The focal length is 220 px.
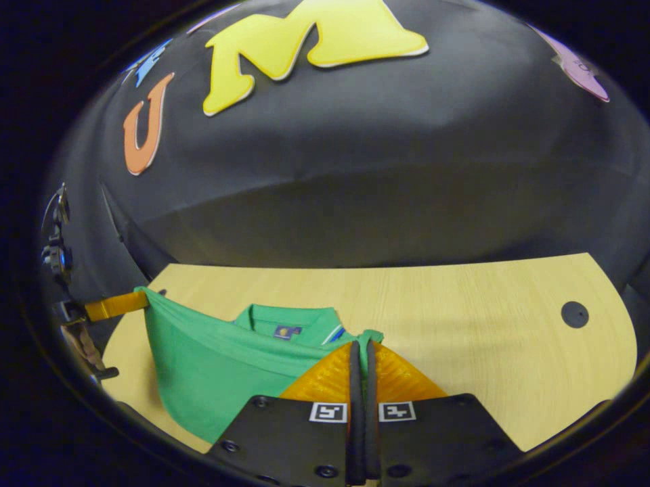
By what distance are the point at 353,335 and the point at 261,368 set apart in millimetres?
124

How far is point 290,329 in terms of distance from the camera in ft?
0.890

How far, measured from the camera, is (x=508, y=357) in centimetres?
13.6

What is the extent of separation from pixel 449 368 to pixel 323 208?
0.281 metres

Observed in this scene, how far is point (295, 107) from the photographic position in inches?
8.97

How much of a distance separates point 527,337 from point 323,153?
0.363 metres

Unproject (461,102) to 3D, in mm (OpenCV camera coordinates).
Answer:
(146, -189, 159)

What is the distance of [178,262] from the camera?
0.573 m

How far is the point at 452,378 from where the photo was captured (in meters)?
0.149

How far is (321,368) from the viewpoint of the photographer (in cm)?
10.2

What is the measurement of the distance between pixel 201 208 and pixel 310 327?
0.329m

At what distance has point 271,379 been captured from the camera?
0.195 metres

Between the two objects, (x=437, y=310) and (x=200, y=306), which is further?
(x=200, y=306)

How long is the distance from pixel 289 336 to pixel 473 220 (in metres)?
0.308

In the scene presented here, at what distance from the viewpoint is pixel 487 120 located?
15.9 cm

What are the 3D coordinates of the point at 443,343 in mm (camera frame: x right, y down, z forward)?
(128, 128, 191)

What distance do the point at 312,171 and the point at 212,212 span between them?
0.759 feet

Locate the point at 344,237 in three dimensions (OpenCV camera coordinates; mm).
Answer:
(30, -10, 330)

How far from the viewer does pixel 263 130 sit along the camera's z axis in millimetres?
257

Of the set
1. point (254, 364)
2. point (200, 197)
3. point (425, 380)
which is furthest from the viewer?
point (200, 197)

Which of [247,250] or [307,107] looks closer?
[307,107]

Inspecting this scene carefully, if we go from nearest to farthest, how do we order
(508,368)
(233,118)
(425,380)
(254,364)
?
(425,380), (508,368), (254,364), (233,118)

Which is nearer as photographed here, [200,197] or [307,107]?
[307,107]
